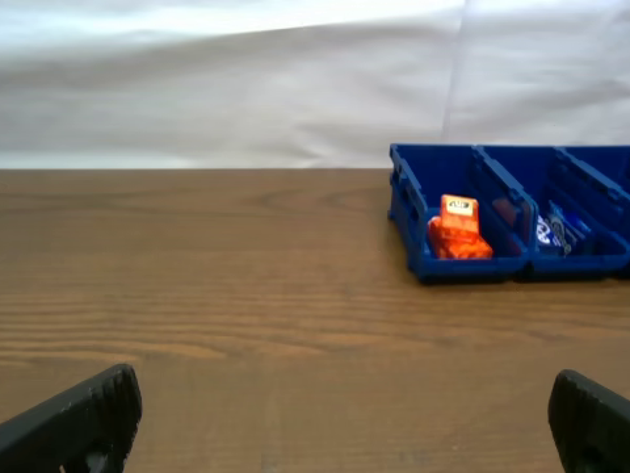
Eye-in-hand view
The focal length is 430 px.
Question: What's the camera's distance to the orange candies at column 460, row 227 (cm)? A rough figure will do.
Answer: 40 cm.

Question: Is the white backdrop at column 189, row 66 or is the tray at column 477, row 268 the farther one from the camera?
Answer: The white backdrop.

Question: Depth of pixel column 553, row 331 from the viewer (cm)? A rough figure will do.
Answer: 34 cm.

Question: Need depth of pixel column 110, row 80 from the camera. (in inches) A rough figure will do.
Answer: 22 in.

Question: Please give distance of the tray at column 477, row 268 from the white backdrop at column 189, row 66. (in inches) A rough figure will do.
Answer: 17 in.

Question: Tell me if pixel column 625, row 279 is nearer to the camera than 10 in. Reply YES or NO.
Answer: NO.

